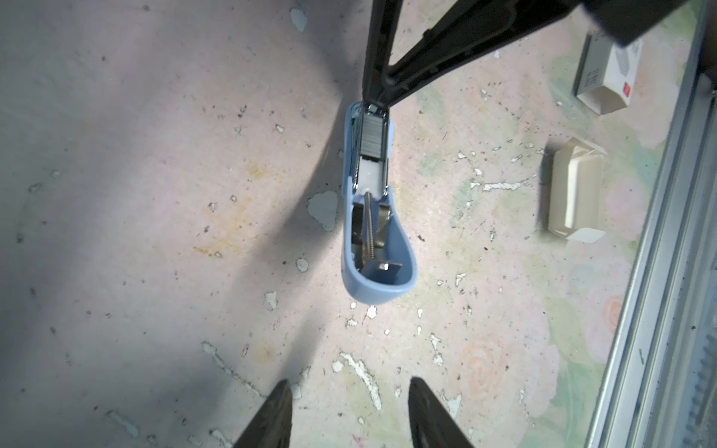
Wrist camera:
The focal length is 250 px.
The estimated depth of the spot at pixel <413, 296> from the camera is 155 mm.
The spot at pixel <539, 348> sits 180 mm from the camera.
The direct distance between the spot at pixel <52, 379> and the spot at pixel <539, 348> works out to 278 mm.
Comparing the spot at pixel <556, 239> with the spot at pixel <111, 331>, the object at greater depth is the spot at pixel <556, 239>.
